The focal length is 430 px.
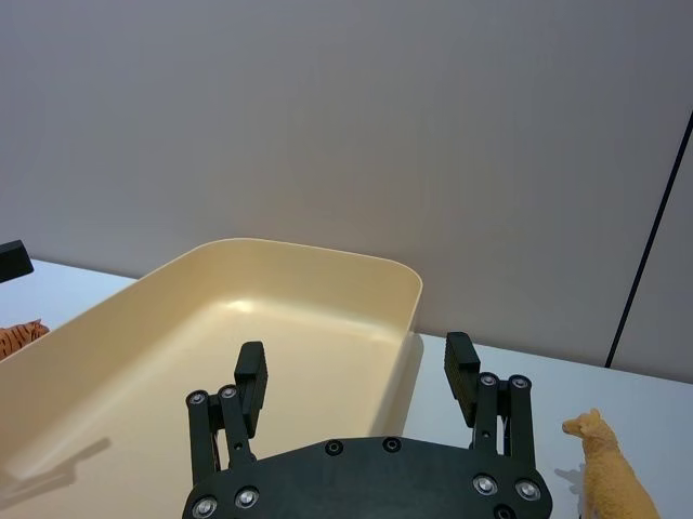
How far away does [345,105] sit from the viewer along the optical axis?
0.384m

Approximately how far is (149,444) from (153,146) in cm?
31.0

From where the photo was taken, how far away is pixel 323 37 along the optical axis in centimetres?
36.4

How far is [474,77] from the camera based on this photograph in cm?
34.2

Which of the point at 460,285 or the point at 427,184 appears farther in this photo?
the point at 460,285

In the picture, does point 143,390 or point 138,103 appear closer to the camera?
point 143,390

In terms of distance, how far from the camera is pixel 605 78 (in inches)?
12.41

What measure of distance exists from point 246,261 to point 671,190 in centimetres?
40.0

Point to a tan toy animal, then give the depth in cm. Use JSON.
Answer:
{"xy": [613, 476], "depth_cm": 24.1}

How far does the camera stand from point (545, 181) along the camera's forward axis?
359mm

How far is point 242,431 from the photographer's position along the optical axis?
5.43 inches

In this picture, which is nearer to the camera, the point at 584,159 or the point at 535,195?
the point at 584,159

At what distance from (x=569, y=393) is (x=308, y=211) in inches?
11.76

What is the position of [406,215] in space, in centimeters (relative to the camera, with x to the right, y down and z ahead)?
(5.9, -4.3, 41.3)

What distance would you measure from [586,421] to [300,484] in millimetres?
229

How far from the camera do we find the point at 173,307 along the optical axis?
1.397 feet

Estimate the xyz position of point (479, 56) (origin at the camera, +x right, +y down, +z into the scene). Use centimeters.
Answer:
(10.6, -16.1, 33.4)

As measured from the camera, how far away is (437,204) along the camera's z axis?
0.398m
